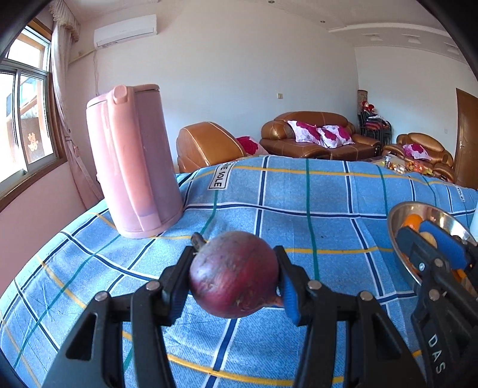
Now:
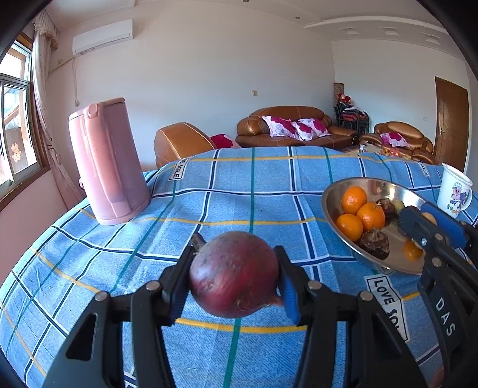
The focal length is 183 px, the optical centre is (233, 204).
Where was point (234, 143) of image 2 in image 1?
[260, 146]
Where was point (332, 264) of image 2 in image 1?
[399, 302]
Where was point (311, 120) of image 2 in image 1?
[336, 127]
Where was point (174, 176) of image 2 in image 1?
[215, 185]
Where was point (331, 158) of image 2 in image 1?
[386, 178]
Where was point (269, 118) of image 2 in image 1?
[294, 123]
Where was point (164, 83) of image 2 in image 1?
[189, 81]
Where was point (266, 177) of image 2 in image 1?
[322, 194]
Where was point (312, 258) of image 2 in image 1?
[381, 296]
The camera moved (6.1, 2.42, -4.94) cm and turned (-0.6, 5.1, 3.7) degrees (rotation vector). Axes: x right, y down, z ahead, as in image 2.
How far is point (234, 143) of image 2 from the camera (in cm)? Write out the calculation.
In image 1: (260, 146)
Lens distortion: small
With the camera's turn undone = (260, 146) rotated by (0.6, -5.1, -3.7) degrees = (240, 143)
Shift in x = 240 - 234 = 6 px, too small to triangulate
Estimated depth ~ 196.4 cm
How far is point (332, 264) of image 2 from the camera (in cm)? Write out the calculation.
In image 1: (399, 302)
Lens distortion: too large to triangulate
Estimated depth ~ 17.5 cm
